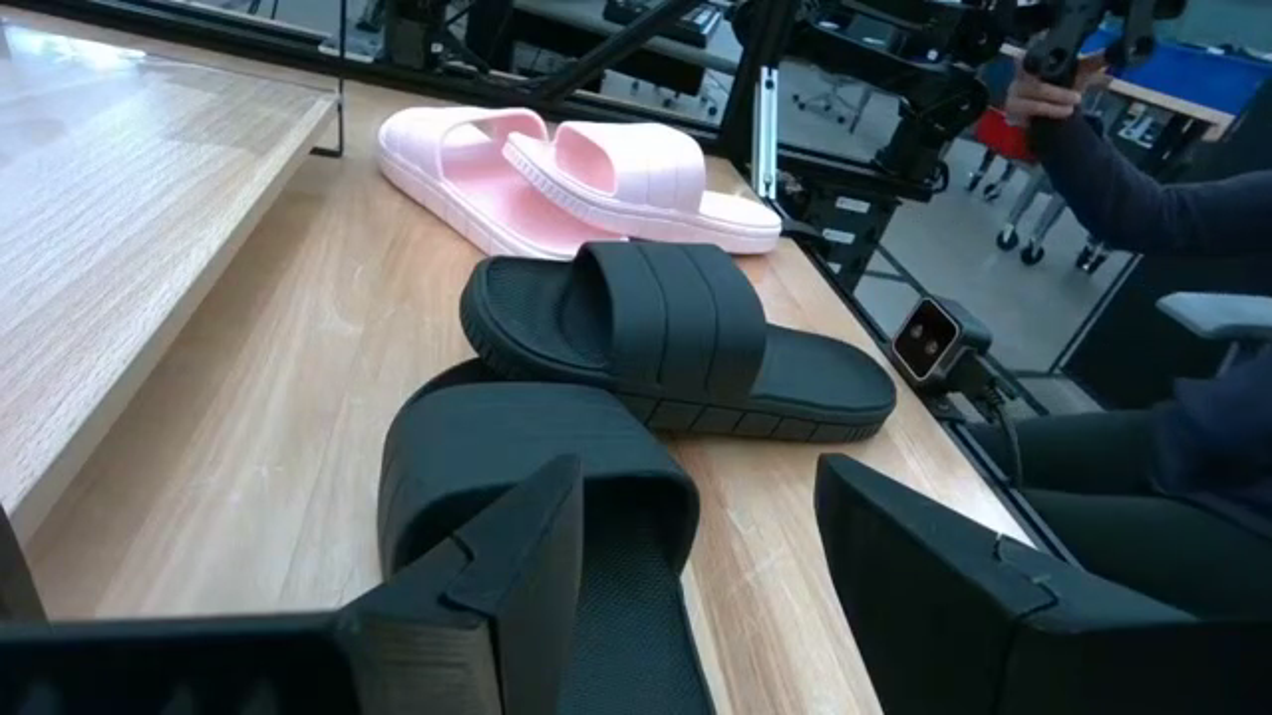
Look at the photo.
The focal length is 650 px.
(1) To place the pink slide located at (444,161) at the black slide located at (633,320), would a person move it down or up in the picture?
a: down
b: up
Solution: a
(2) Can you confirm whether the black slide located at (633,320) is wider than 7cm?
a: No
b: Yes
Solution: b
(3) Should the pink slide located at (444,161) be moved right or left so that it lands in the horizontal middle of the photo?
a: left
b: right
Solution: b
(4) depth relative to the camera, the black slide located at (633,320) vs the pink slide located at (444,161): farther or closer?
a: farther
b: closer
Solution: b
